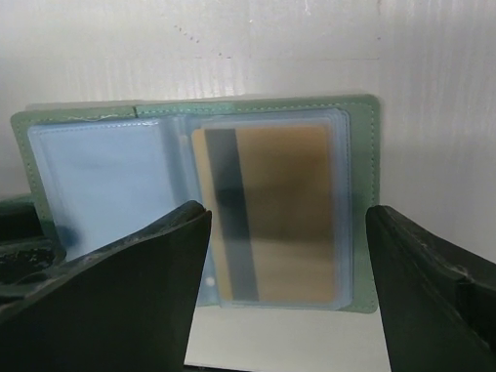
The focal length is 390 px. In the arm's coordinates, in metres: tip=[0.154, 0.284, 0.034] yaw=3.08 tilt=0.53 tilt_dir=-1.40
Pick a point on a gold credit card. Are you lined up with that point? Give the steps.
Gold credit card: pixel (267, 177)
Where the gripper would land: (296, 194)
Gap right in the picture: about -0.012 m
Gap up in the picture: about 0.007 m
Picture right, in the arm's axes = (cos(yaw), sin(yaw)) = (cos(3.08), sin(3.08)) = (-0.998, 0.062)
Picture up, in the arm's axes = (-sin(yaw), cos(yaw)) = (-0.062, -0.998)
Move = gap right * picture right + gap up * picture up = -0.012 * (-0.998, 0.062) + 0.007 * (-0.062, -0.998) = (0.012, -0.008) m
New position = tip + move = (0.154, 0.284) + (0.012, -0.008) = (0.166, 0.276) m
Distance to move = sqrt(0.012^2 + (-0.008)^2) = 0.014 m
Lined up (within 0.02 m)? 0.014 < 0.02, so yes
